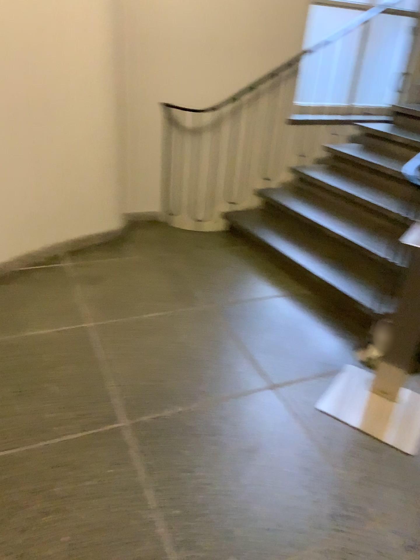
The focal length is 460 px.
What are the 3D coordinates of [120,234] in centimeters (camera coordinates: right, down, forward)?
(-67, -30, 349)

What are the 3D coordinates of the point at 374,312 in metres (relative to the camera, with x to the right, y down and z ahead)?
(0.90, 0.21, 2.53)

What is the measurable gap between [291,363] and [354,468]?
629 mm

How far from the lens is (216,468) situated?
167cm

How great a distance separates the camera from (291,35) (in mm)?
3641

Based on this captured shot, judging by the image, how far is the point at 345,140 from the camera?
407 centimetres

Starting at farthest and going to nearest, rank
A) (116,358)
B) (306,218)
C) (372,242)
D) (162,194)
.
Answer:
(162,194)
(306,218)
(372,242)
(116,358)

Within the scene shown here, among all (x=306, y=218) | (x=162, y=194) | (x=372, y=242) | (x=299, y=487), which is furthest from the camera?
(x=162, y=194)

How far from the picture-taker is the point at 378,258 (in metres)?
2.80

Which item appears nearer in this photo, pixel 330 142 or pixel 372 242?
pixel 372 242

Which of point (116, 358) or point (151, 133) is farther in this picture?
point (151, 133)

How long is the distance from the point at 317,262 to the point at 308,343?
2.35ft

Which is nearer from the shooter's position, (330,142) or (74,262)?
(74,262)

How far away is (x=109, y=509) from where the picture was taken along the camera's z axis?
149cm

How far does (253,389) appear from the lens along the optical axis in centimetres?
208

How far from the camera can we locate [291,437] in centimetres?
183

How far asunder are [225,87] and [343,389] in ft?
8.31

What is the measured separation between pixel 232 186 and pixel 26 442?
284 cm

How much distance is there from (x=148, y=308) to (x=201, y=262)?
0.71 meters

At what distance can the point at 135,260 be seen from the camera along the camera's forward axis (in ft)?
10.3

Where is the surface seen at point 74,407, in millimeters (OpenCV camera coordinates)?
(-545, 538, 1874)

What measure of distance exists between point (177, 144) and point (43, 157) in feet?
3.93

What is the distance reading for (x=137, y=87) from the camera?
3.32 metres
